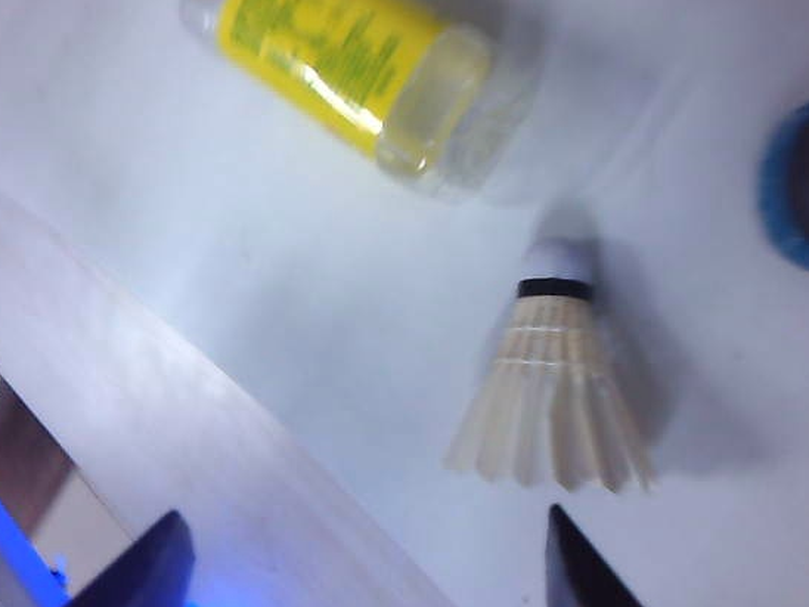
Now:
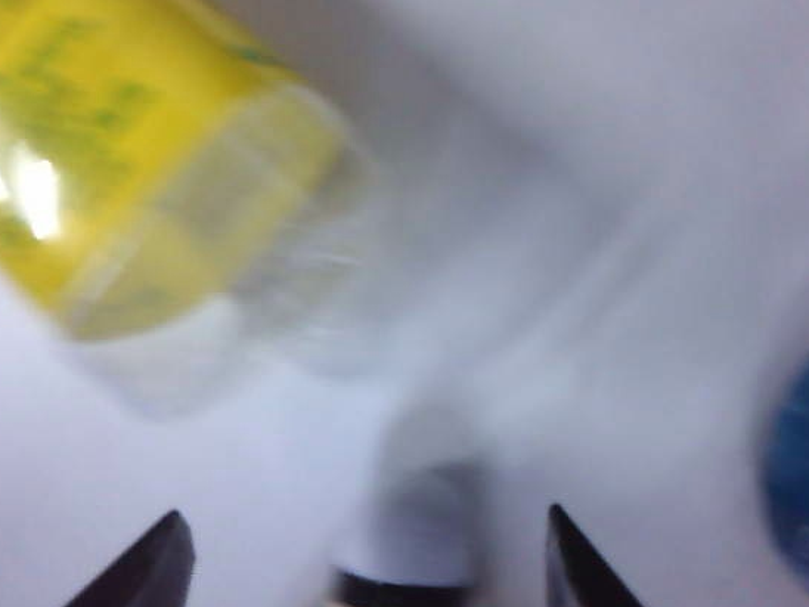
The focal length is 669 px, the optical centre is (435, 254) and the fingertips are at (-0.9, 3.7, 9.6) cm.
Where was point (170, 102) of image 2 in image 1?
[406, 39]
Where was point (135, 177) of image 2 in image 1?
[396, 76]
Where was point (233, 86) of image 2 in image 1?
[434, 29]
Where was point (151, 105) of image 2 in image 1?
[399, 43]
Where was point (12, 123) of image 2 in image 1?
[343, 68]
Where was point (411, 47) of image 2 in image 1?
[523, 13]
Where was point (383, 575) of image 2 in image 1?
[546, 274]
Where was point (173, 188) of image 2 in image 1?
[414, 79]
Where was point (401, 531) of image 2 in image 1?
[553, 253]
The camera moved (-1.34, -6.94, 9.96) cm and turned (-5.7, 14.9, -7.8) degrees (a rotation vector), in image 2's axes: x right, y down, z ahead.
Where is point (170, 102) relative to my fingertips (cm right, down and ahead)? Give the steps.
Same point in image 1: (406, 39)
Lens distortion: small
With the camera's turn undone = (406, 39) rotated by (5.7, -14.9, 7.8) degrees = (259, -63)
Disparity in y = -63 - 102 = -165 px
Pixels from centre = -63 - 254 = -317 px
Depth = (focal length * move down - pixels from centre * move ahead) / disparity = (669 * (-6.94) - (-317) * 9.96) / (-165) = (-4642.86 - (-3157.32)) / (-165) = -1485.54 / (-165) = 9.0 cm
Right of the camera = (x - centre x) * depth / focal length = (170 - 435) * 9.0 / 669 = -3.6 cm
Down from the camera = (y - centre y) * depth / focal length = (102 - 254) * 9.0 / 669 = -2.0 cm
Offset = (right, down, depth) - fingertips = (-3.6, -2.0, 9.0) - (-0.9, 3.7, 9.6) = (-2.7, -5.7, -0.6) cm
Is that point where the fingertips would close? no
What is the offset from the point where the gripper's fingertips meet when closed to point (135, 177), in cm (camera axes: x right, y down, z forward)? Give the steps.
Same point in image 1: (396, 76)
Lens distortion: small
With the camera's turn undone = (396, 76) rotated by (5.7, -14.9, 7.8) degrees = (243, -24)
Disparity in y = -24 - 177 = -201 px
Pixels from centre = -24 - 254 = -278 px
Depth = (focal length * move down - pixels from centre * move ahead) / disparity = (669 * (-6.94) - (-278) * 9.96) / (-201) = (-4642.86 - (-2768.88)) / (-201) = -1873.98 / (-201) = 9.3 cm
Right of the camera = (x - centre x) * depth / focal length = (135 - 435) * 9.3 / 669 = -4.2 cm
Down from the camera = (y - centre y) * depth / focal length = (177 - 254) * 9.3 / 669 = -1.1 cm
Offset = (right, down, depth) - fingertips = (-4.2, -1.1, 9.3) - (-0.9, 3.7, 9.6) = (-3.3, -4.8, -0.3) cm
Is that point where the fingertips would close? no
